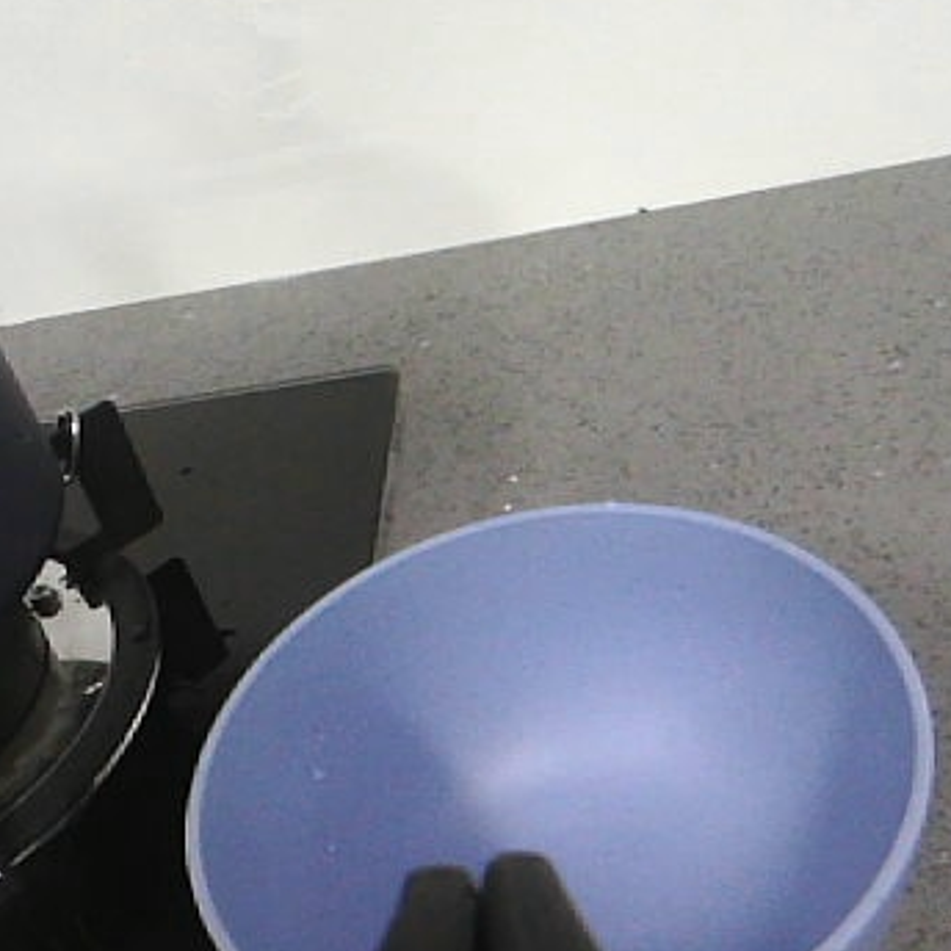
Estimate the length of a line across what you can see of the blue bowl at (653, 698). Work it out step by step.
Real size ≈ 14.7 cm
Opposite edges: (212, 737), (919, 831)
Apparent size = √((919 − 212)² + (831 − 737)²) = 713 px
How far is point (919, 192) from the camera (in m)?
0.556
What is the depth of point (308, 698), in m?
0.317
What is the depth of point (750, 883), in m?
0.318
